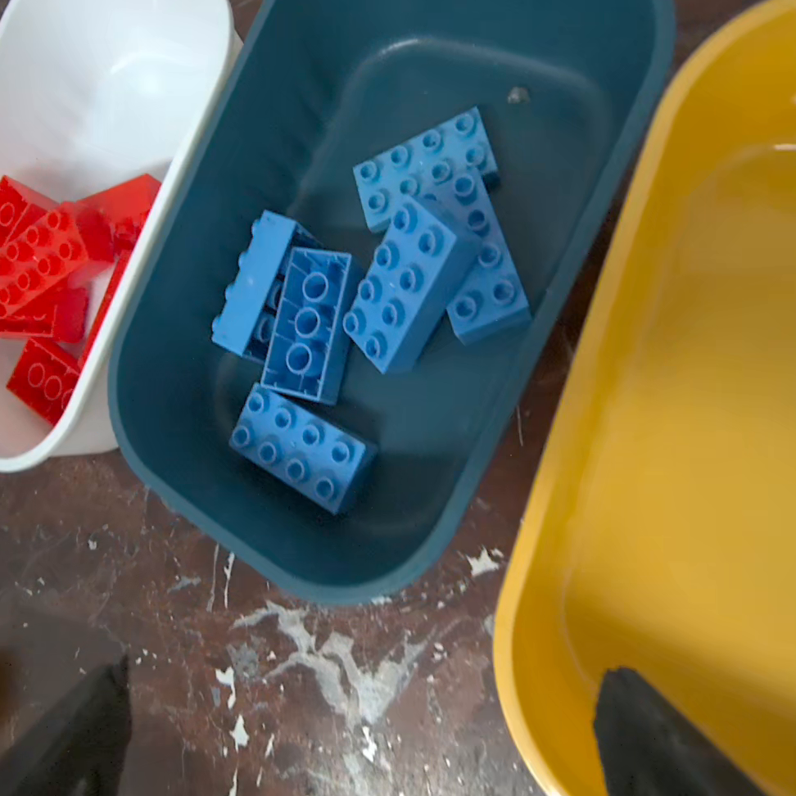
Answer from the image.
Name the object, the blue lego near [285, 439] or the blue studded rectangular brick near [449, 149], that is closer to the gripper's fingertips.
The blue lego.
In the camera view, which horizontal direction from the gripper is the white tub near [115, 42] in?
Left.
Does the white tub near [115, 42] need to move down or up in the image so that it reaches the blue lego near [285, 439]?
Down.
